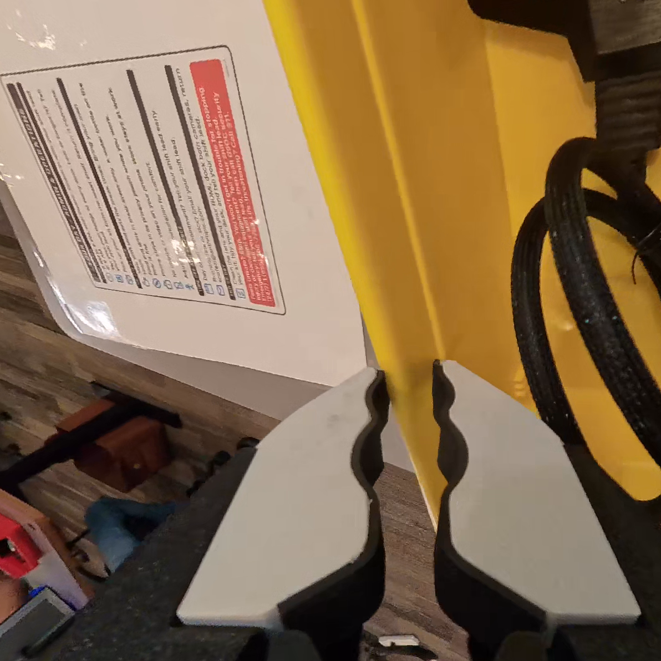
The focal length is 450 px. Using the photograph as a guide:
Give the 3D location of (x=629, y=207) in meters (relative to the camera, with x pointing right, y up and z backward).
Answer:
(0.096, 0.039, -0.136)

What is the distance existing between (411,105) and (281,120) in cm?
11.4

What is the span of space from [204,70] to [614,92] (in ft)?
0.608

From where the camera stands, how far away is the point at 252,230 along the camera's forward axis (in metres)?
0.271

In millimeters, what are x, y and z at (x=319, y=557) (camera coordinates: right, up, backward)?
(-1, -37, -67)

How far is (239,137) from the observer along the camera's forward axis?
25.1cm

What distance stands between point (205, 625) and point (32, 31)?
0.336 m

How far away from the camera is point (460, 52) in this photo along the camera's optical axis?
152 mm

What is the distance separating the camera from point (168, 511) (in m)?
2.019

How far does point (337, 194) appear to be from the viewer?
0.113m

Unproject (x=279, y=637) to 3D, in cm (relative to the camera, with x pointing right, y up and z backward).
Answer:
(-0.7, -4.2, -5.6)

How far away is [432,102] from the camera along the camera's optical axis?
0.141 m

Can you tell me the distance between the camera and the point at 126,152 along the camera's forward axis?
0.300 meters

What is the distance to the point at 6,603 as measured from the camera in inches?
74.00

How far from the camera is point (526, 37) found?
158 millimetres
